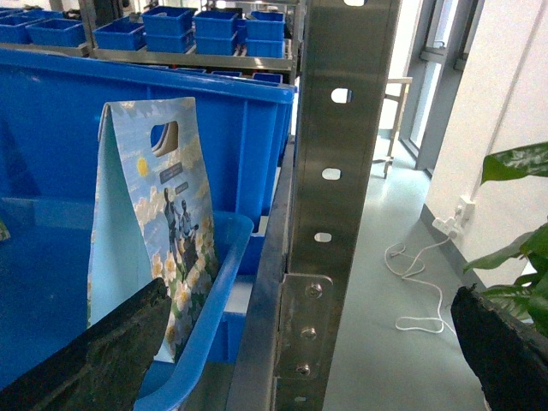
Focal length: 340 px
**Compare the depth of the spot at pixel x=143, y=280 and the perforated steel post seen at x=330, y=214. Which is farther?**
the perforated steel post seen at x=330, y=214

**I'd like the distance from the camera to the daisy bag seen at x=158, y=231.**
20.9 centimeters

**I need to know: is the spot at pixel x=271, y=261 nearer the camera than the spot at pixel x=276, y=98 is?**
yes

